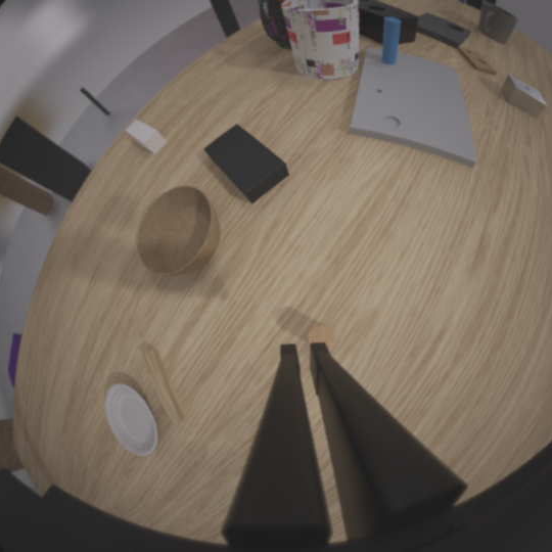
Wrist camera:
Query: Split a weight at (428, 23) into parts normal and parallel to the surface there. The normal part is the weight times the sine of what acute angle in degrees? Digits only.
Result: 90
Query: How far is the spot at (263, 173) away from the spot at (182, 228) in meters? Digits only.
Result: 0.094
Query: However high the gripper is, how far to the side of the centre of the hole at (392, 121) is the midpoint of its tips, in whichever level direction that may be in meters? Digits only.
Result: 0.218
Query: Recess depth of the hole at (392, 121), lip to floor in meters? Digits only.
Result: 0.003
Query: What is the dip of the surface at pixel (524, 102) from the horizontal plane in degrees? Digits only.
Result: 90
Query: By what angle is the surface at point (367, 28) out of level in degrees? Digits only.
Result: 90
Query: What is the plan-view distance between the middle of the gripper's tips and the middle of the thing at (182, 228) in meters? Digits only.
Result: 0.147
